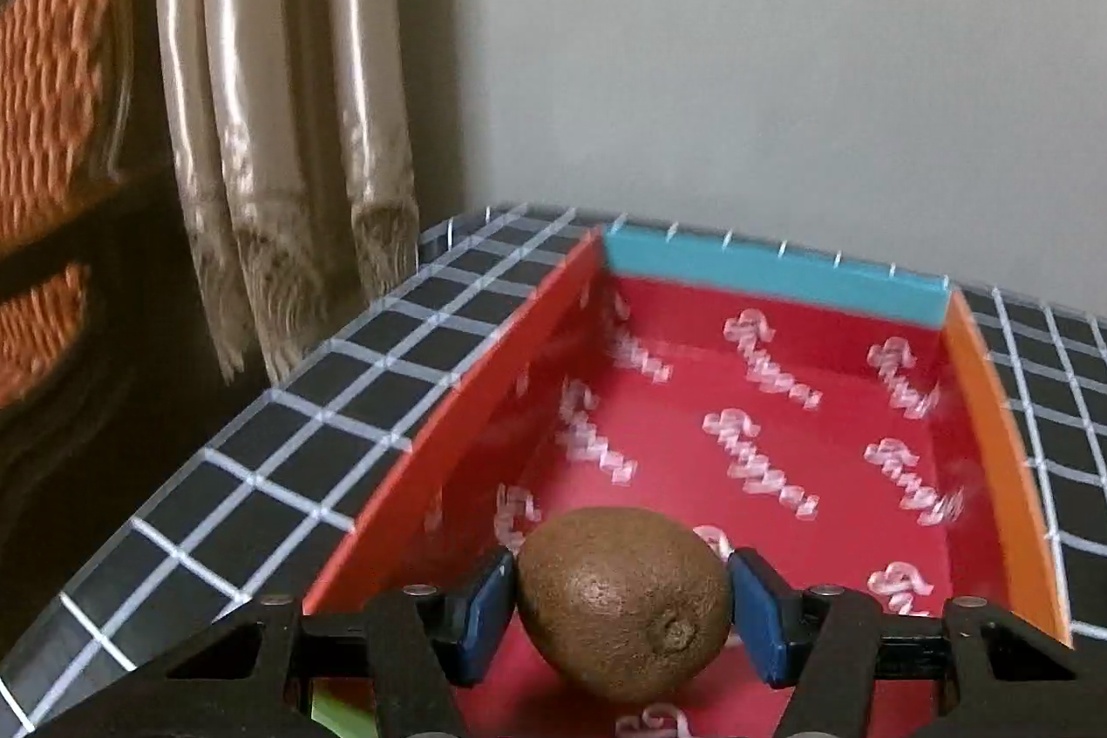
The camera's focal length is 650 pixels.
Vertical direction in the photo, the brown kiwi to the red box located at (1006,463): up.
For horizontal centring in the image, the red box located at (1006,463) has to move to the left.
With respect to the red box located at (1006,463), the brown kiwi is positioned to the left in the frame.
